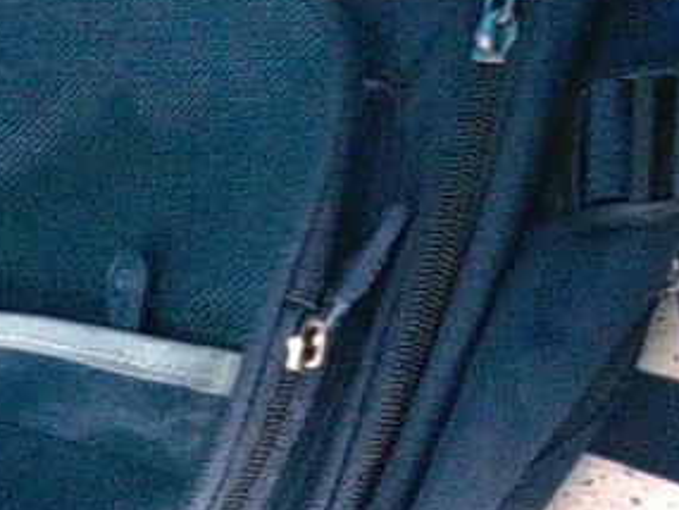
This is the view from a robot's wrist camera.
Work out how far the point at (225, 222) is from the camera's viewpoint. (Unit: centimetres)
21.2 cm
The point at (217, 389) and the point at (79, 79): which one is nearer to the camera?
The point at (217, 389)
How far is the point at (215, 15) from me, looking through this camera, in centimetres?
22.7 cm
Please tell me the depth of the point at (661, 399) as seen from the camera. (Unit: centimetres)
22.0 cm
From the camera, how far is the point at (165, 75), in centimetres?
23.4 cm
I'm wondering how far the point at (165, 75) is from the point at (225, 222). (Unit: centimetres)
4.4 cm
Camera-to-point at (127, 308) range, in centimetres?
22.0 cm
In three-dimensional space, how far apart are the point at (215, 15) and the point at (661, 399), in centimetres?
13.9 cm
